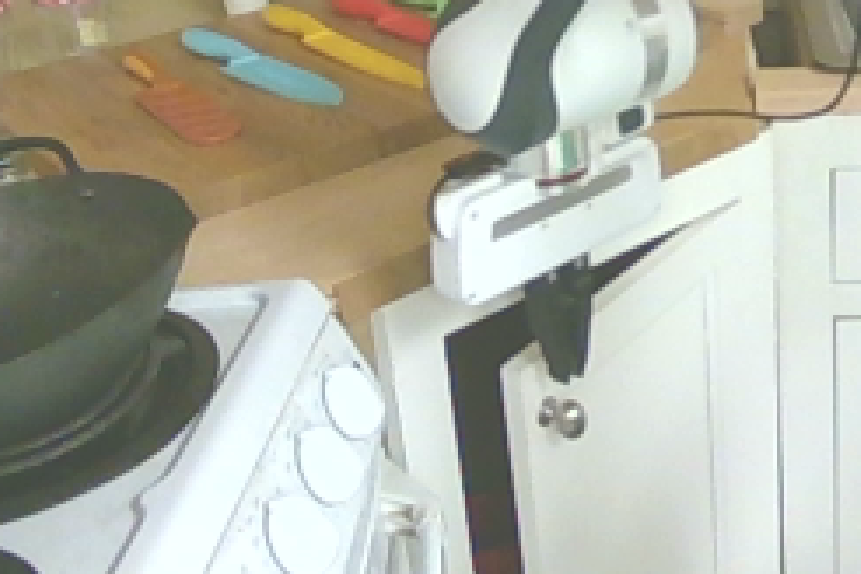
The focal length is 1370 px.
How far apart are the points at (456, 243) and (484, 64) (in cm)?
17.8
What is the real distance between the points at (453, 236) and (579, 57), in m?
0.19
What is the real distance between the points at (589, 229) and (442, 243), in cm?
12.2
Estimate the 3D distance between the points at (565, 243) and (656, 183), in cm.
9.6
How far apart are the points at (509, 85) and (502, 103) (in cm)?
1.3
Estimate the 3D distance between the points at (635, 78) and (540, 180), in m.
0.14
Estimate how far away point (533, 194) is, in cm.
97.3
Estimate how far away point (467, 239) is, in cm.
93.5
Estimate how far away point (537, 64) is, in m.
0.79
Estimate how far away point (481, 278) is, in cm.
95.0
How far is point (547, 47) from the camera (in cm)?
78.1
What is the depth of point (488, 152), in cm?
95.2
